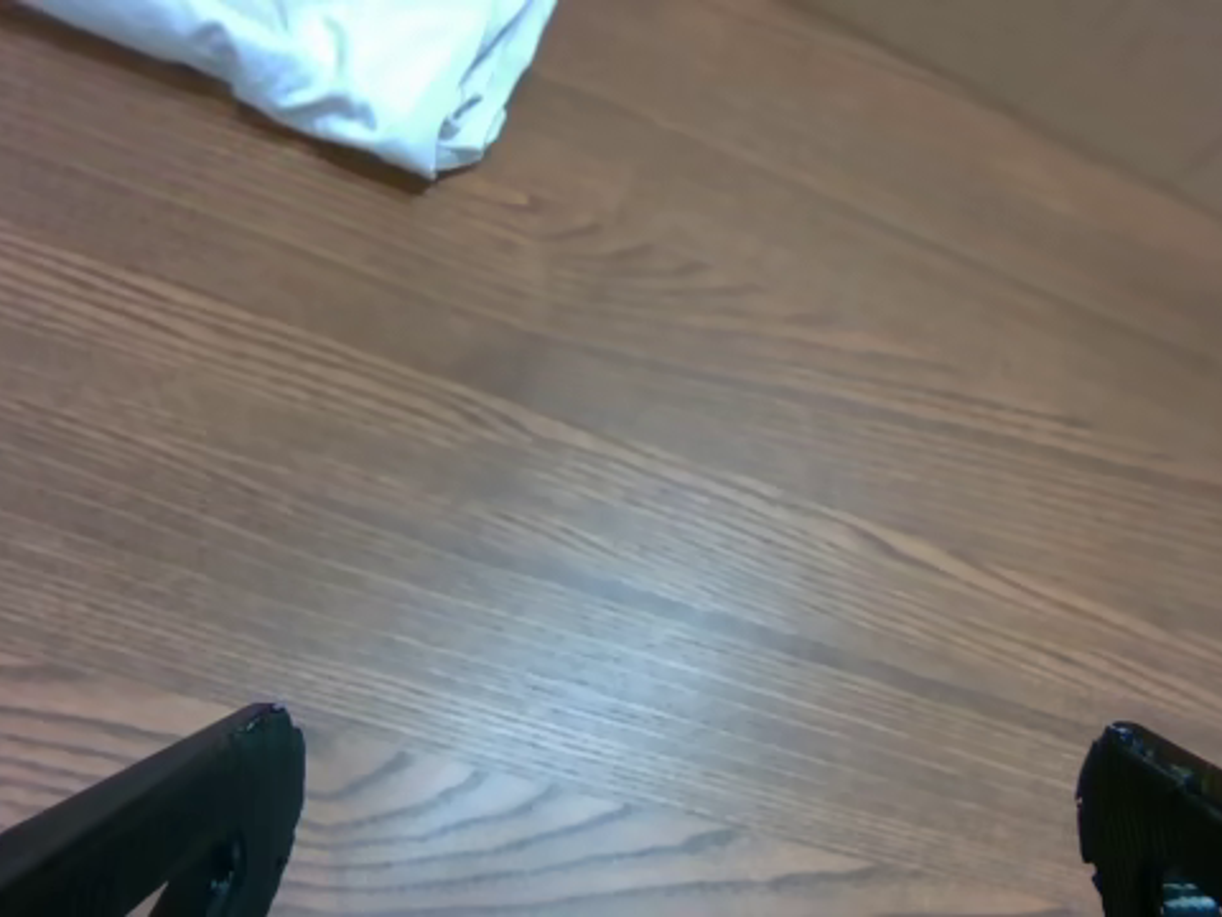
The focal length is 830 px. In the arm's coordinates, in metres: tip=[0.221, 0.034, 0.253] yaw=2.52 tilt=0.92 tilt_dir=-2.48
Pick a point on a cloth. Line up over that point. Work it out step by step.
Cloth: at (385, 75)
Where the gripper would land: (455, 799)
Error right in the image ≈ -0.074 m
Error up in the image ≈ 0.313 m
Image right, in the arm's axes = (cos(yaw), sin(yaw)) = (cos(2.52), sin(2.52)) = (-0.813, 0.582)
Image up, in the arm's axes = (-sin(yaw), cos(yaw)) = (-0.582, -0.813)
Move = error right * image right + error up * image up = -0.074 * (-0.813, 0.582) + 0.313 * (-0.582, -0.813) = (-0.122, -0.298) m
New position = tip + move = (0.221, 0.034) + (-0.122, -0.298) = (0.099, -0.264) m
Length of the move = sqrt((-0.122)^2 + (-0.298)^2) = 0.322 m
Lined up already (within 0.02 m)? 0.322 >= 0.02, so no
